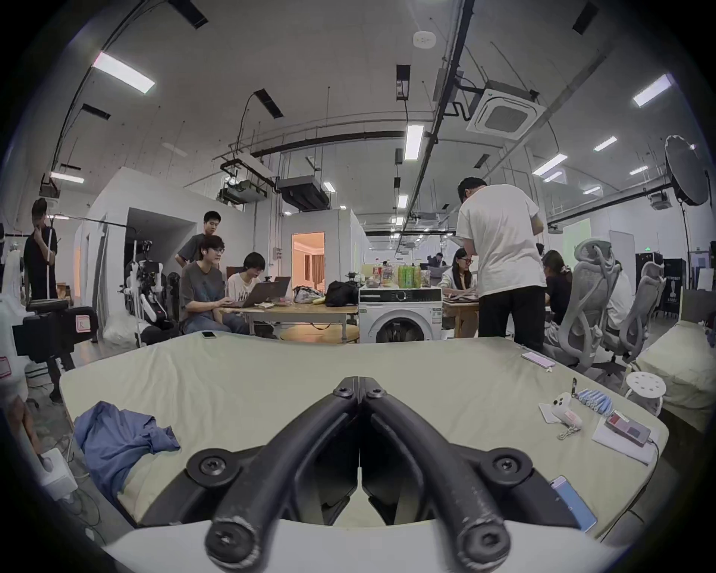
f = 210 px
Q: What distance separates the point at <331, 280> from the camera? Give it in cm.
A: Looks like 647.9 cm.
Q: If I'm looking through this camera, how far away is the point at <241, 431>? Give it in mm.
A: Somewhere near 372 mm.
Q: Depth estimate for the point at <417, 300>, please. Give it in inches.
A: That's 55.2 in.
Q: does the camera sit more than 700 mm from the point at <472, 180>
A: Yes
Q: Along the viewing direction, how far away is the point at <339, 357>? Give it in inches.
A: It's about 36.2 in away.
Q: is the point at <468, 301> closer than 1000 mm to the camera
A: No
